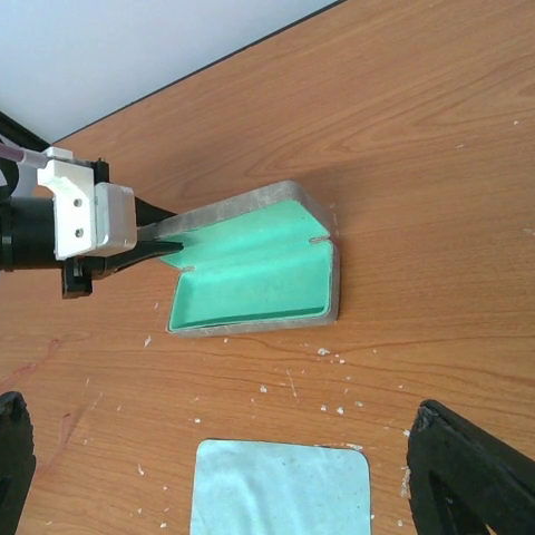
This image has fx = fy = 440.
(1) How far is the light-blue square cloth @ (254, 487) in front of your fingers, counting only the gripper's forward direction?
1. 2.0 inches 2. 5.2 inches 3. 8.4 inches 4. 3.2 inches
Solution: 2.
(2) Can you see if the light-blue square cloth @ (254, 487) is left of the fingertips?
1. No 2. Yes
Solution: 1.
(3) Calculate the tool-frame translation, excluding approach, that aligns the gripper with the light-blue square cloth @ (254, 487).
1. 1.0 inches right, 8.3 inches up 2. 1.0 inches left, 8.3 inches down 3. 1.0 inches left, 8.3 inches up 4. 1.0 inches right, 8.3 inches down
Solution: 4.
